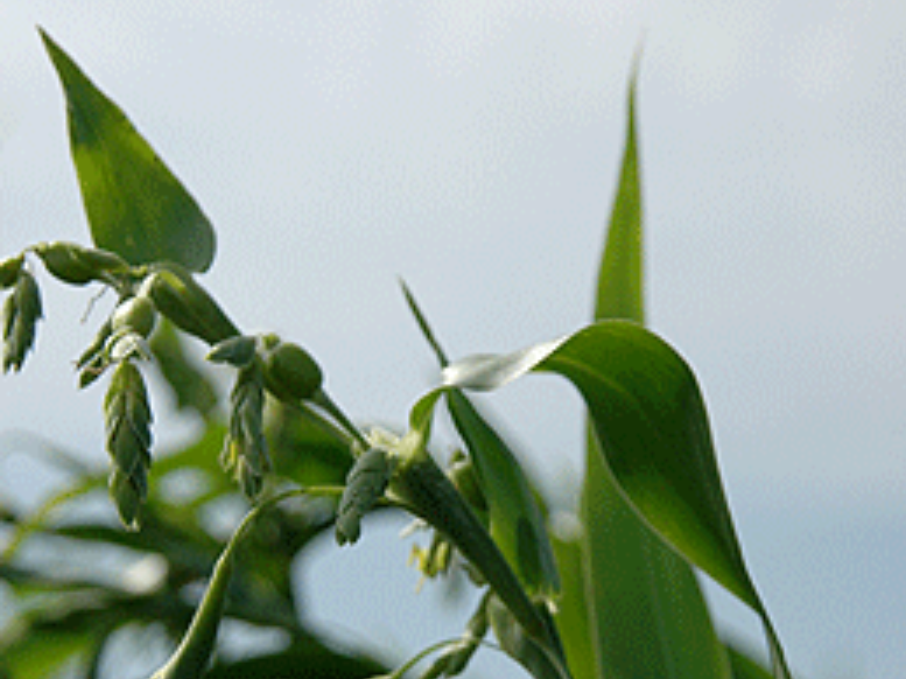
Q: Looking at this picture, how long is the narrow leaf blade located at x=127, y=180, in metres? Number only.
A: 0.045
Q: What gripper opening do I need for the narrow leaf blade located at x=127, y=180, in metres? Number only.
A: 0.014
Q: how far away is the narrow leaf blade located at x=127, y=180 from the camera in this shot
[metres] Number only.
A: 0.376
